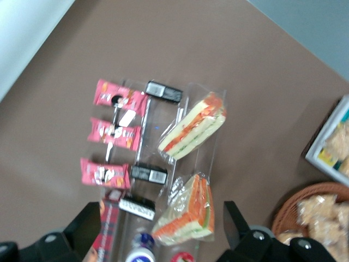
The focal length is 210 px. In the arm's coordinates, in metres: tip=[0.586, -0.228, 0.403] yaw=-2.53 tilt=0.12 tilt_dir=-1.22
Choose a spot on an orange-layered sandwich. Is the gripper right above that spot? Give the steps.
Orange-layered sandwich: pixel (188, 212)
Where the gripper would land: (168, 156)
Gap right in the picture ≈ 0.030 m
Gap up in the picture ≈ -0.075 m
Picture right, in the arm's axes = (cos(yaw), sin(yaw)) = (cos(-2.53), sin(-2.53)) = (-0.819, -0.574)
Picture up, in the arm's axes = (-sin(yaw), cos(yaw)) = (0.574, -0.819)
Move = gap right * picture right + gap up * picture up = 0.030 * (-0.819, -0.574) + (-0.075) * (0.574, -0.819) = (-0.068, 0.044) m
Target = tip + move = (0.586, -0.228) + (-0.068, 0.044) = (0.518, -0.184) m
Length of the move = sqrt((-0.068)^2 + 0.044^2) = 0.081 m
Lined up (within 0.02 m)? 0.081 >= 0.02, so no
